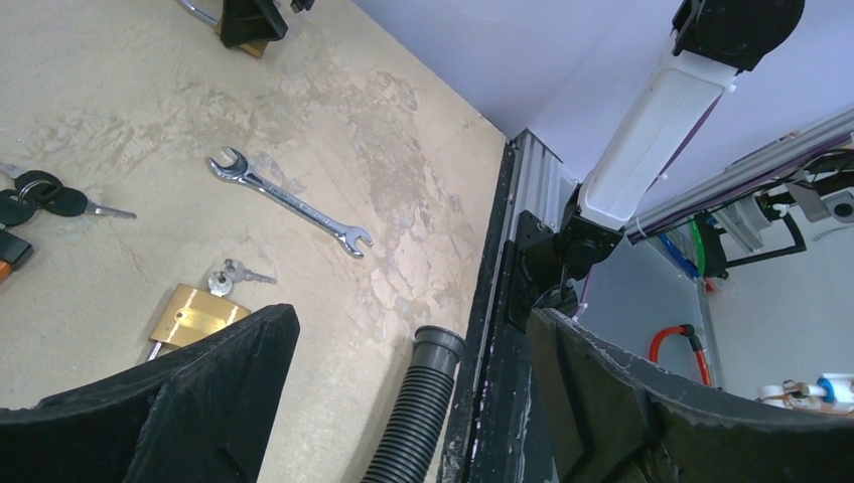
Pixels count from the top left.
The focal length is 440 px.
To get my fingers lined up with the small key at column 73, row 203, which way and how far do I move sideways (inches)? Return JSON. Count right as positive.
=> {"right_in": -9.9}
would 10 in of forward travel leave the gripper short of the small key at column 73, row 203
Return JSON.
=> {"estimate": false}
